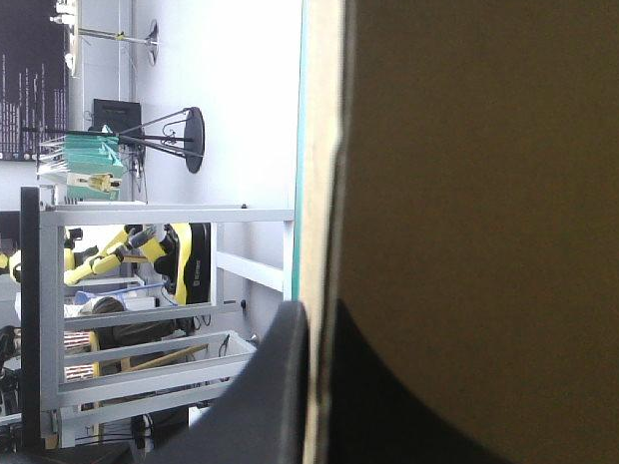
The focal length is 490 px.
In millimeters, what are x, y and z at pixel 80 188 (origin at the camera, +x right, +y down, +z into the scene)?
(-1540, -298, 3335)

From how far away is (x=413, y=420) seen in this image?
0.07 meters

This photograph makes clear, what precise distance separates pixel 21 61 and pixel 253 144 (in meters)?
2.62

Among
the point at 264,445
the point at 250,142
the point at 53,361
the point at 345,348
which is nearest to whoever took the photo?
the point at 264,445

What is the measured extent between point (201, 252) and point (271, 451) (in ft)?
10.86

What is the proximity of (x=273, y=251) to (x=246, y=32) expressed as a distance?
3.881 ft

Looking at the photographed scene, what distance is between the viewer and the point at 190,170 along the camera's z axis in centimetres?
353.6

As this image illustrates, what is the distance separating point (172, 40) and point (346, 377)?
4103mm

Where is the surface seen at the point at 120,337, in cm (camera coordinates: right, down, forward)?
(-125.9, 70.3, 335.1)

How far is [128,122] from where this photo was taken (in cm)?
430.9

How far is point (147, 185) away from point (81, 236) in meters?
1.19

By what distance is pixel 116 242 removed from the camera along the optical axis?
3477mm

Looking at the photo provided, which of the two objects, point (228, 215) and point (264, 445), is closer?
point (264, 445)

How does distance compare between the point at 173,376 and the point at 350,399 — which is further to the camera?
the point at 173,376

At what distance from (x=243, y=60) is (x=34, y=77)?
2379mm

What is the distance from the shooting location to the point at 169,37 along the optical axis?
3.82m

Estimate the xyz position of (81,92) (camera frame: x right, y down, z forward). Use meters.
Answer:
(-1.996, -1.228, 4.305)

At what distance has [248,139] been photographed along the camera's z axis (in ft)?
8.71

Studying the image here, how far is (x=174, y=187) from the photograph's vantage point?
12.774 feet

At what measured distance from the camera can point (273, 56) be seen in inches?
92.27

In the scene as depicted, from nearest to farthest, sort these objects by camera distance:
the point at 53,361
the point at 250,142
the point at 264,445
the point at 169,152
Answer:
the point at 264,445 < the point at 53,361 < the point at 250,142 < the point at 169,152

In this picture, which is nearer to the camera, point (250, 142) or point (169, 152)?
point (250, 142)

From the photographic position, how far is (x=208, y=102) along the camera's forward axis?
3.16 m
